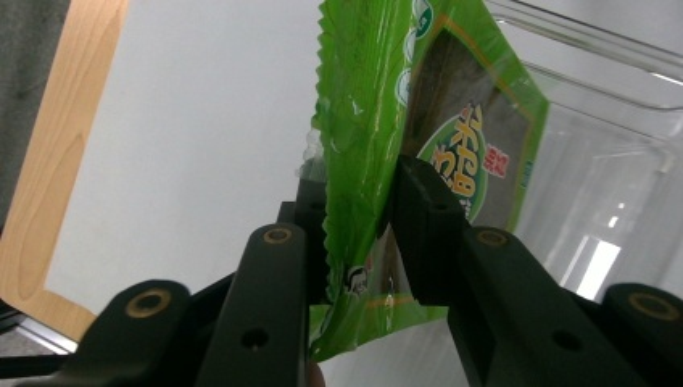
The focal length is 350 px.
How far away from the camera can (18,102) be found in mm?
1020

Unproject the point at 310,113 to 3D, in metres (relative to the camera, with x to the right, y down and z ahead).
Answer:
(-0.018, -0.047, 0.204)

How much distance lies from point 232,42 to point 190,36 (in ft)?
0.09

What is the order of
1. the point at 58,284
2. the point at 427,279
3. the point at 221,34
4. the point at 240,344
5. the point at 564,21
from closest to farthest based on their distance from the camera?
1. the point at 240,344
2. the point at 427,279
3. the point at 564,21
4. the point at 221,34
5. the point at 58,284

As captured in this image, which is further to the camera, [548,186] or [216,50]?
[216,50]

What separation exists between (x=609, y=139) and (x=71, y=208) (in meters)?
0.33

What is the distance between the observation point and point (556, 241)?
185 mm

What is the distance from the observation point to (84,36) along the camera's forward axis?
0.796 feet

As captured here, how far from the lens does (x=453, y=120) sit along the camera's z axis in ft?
0.38

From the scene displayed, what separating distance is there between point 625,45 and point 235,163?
22.0 cm

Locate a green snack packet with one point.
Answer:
(419, 121)

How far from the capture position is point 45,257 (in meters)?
0.25

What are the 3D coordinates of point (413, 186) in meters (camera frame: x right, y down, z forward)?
(0.018, -0.002, 0.089)

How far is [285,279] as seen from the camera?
6.5 cm

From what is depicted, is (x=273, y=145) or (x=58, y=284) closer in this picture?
(x=273, y=145)

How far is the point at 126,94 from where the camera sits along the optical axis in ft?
0.73

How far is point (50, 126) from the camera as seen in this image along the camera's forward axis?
0.833 ft

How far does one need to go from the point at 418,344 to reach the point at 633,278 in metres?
0.12
